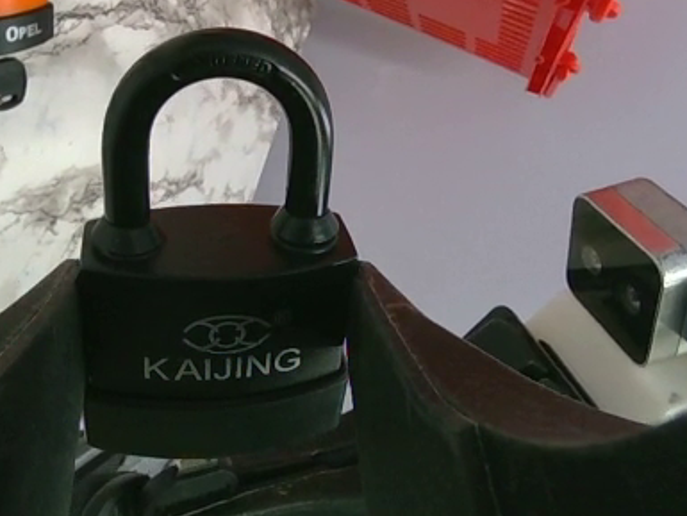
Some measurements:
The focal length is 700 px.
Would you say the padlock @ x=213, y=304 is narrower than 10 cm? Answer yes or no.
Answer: Yes
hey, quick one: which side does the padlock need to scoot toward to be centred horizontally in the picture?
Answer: Right
